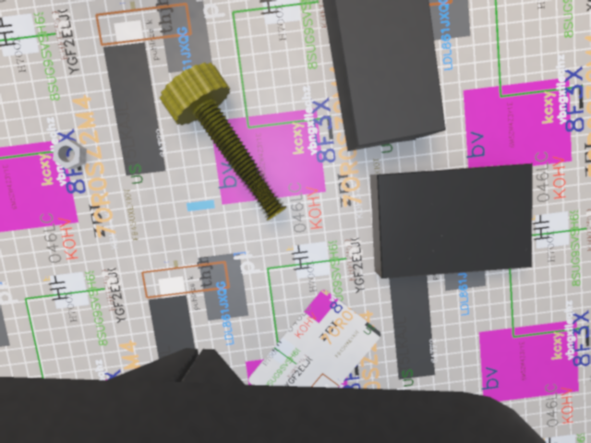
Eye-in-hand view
<question>what is distance of the card seen at x=319, y=346 to the camera
[a] 36.5cm
[b] 25.3cm</question>
<answer>[b]</answer>
<question>So how far is the point at x=38, y=108 from the nut seen at x=62, y=154?
[a] 3.4cm
[b] 6.1cm</question>
<answer>[a]</answer>
<question>How much distance separates the camera from the nut seen at x=62, y=154?
[a] 23.1cm
[b] 3.4cm
[c] 6.5cm
[d] 12.3cm</question>
<answer>[a]</answer>
